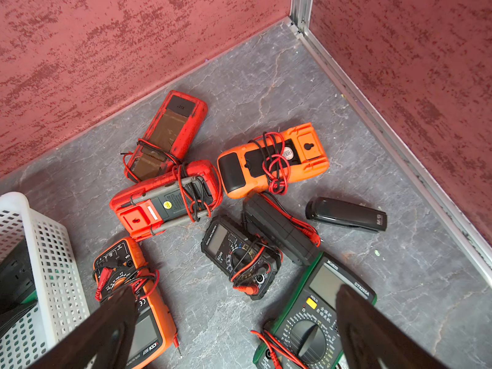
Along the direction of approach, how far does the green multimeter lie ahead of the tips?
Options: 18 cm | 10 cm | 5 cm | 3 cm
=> 10 cm
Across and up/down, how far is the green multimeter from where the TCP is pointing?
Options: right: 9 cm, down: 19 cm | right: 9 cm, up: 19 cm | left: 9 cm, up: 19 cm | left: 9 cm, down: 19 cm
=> right: 9 cm, down: 19 cm
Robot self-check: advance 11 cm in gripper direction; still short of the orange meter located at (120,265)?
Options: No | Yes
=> Yes
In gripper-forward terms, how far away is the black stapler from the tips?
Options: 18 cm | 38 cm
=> 18 cm
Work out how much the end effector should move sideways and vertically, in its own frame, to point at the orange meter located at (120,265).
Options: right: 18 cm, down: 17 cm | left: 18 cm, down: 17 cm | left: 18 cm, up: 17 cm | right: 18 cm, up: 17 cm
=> left: 18 cm, down: 17 cm
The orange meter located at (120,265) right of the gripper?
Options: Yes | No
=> No
